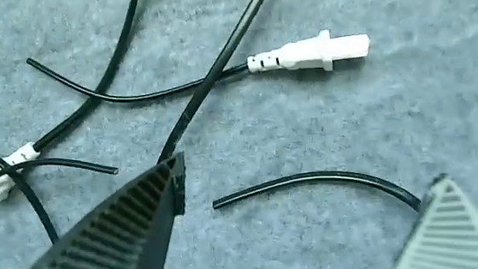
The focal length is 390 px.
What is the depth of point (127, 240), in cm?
9.2
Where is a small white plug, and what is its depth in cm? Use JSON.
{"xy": [317, 51], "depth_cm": 16.8}
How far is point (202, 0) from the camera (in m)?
0.196
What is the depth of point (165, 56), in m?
0.202
